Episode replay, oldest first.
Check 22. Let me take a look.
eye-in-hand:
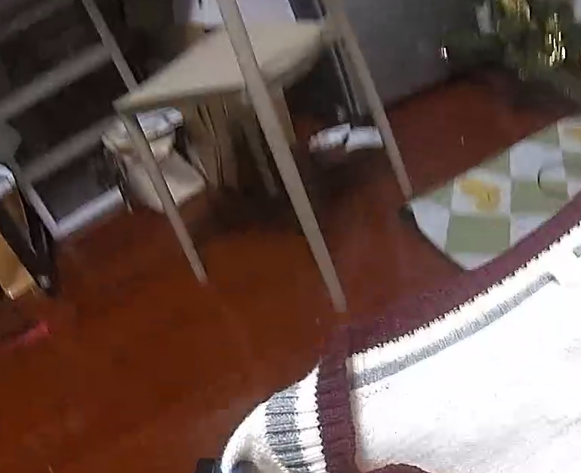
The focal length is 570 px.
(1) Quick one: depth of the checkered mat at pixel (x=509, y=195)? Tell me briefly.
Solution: The depth is 114 centimeters.
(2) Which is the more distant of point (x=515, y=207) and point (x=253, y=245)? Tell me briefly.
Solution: Point (x=253, y=245) lies farther out.
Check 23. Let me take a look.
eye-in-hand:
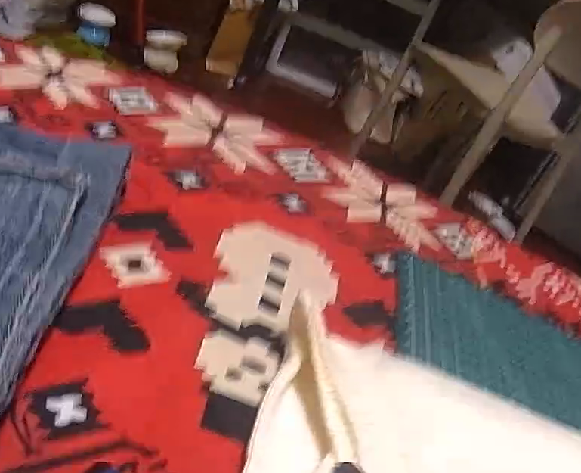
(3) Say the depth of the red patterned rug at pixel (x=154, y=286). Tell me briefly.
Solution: Somewhere near 26 centimeters.
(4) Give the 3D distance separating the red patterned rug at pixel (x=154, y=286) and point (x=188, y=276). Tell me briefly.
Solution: The distance is about 2 centimeters.
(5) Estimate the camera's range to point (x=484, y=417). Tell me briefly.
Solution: The camera is 26 centimeters from point (x=484, y=417).
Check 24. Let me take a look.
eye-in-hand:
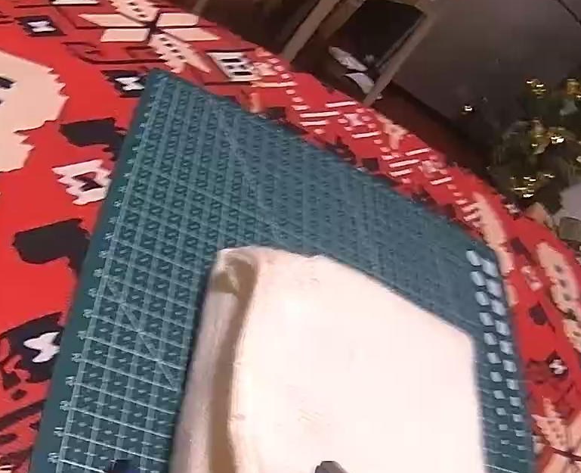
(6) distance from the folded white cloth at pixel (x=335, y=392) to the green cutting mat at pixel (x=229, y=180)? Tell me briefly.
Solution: 15 centimeters
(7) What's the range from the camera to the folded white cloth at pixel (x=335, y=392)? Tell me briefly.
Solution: Maybe 20 centimeters.
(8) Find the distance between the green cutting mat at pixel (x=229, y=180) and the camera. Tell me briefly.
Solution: Approximately 31 centimeters.
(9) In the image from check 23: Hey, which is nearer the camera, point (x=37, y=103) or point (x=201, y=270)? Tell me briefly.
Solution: Point (x=201, y=270) sits closer.
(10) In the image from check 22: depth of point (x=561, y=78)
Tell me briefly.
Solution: The camera is 127 centimeters from point (x=561, y=78).
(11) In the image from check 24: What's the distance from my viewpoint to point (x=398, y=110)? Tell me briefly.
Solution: About 177 centimeters from the camera.
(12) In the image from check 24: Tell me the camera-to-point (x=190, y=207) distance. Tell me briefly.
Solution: That's 28 centimeters.
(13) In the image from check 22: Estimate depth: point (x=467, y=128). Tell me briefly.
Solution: The depth is 142 centimeters.
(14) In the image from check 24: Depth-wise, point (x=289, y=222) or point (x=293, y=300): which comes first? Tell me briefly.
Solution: Point (x=293, y=300) is closest.
